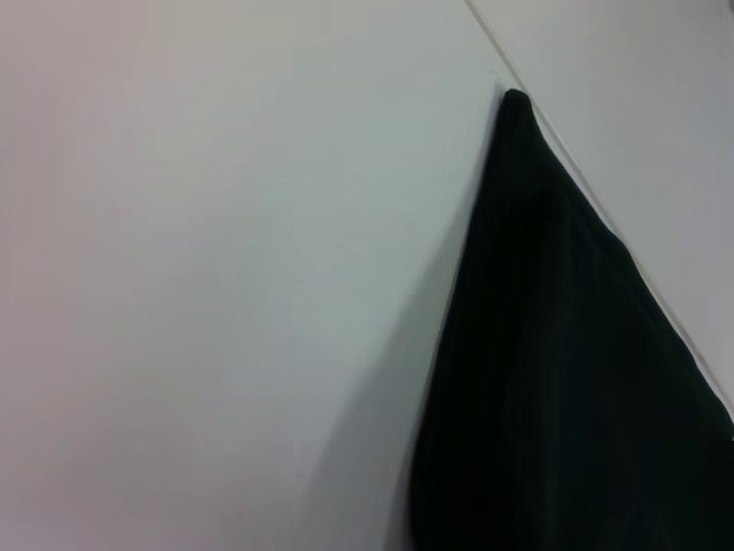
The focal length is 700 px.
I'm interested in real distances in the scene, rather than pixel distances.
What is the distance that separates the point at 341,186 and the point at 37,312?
10.0cm

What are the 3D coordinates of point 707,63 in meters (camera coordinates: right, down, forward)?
(0.316, -0.196, 0.641)

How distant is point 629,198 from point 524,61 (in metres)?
0.118

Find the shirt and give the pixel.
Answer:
(562, 367)

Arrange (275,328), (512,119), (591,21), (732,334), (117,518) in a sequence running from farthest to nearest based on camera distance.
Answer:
(732,334) > (591,21) > (512,119) > (275,328) > (117,518)

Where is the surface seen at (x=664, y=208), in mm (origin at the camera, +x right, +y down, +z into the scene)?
(193, -45, 446)

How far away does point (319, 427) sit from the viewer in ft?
0.591

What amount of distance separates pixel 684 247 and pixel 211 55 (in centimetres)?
37.9

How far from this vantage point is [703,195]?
1.730 feet

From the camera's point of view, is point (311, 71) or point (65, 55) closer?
point (65, 55)

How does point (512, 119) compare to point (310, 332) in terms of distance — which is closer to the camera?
point (310, 332)

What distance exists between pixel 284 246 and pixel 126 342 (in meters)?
0.054

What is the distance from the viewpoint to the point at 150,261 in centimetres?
15.3

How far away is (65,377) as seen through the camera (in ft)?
0.436

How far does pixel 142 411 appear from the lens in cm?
14.3

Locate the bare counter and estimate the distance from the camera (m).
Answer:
(231,288), 0.168 m

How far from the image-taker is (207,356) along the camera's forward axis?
158mm

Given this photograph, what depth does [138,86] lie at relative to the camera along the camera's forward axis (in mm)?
160

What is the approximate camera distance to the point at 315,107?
8.15 inches
